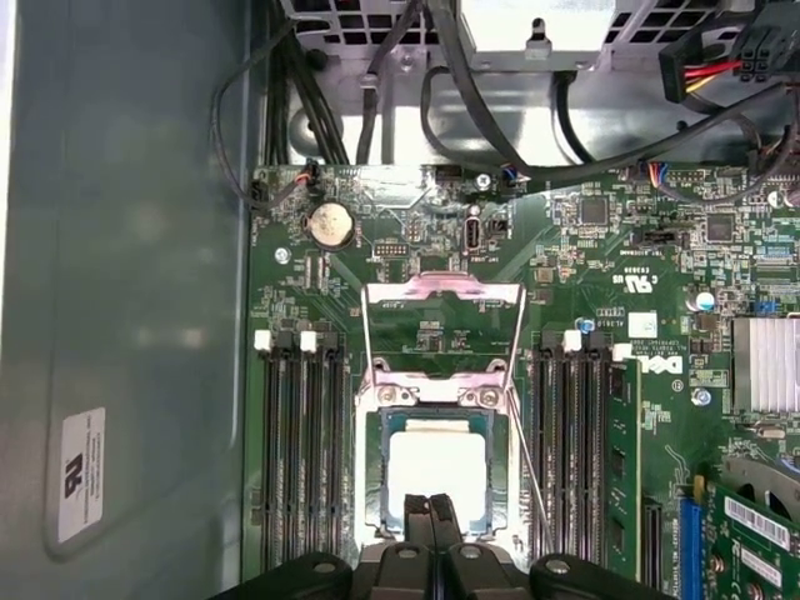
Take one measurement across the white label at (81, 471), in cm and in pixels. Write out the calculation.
Real size: about 3.0 cm
Edge pixels: (79, 532), (85, 411)
Apparent size = sqrt((85 - 79)^2 + (532 - 411)^2) = 121 px
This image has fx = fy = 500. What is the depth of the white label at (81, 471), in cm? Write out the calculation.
Depth = focal length * real size / apparent size = 500 * 3.0 / 121 = 12.4 cm
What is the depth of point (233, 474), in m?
0.225
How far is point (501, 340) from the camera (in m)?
0.230
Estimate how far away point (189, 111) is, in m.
0.181
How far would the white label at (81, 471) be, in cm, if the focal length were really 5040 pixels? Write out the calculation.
Depth = focal length * real size / apparent size = 5040 * 3.0 / 121 = 125.0 cm
